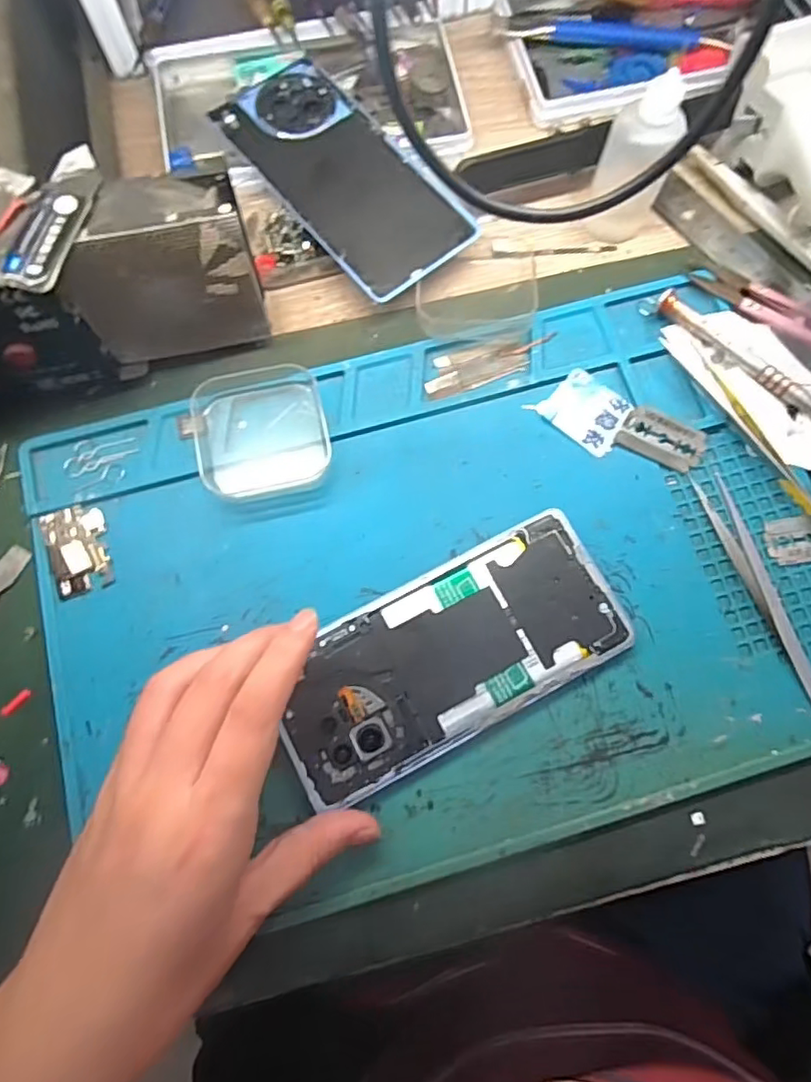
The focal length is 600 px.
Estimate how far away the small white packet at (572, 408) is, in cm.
30.7
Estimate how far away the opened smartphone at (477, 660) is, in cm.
27.2
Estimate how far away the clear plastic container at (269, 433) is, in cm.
29.6
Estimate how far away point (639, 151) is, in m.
0.291
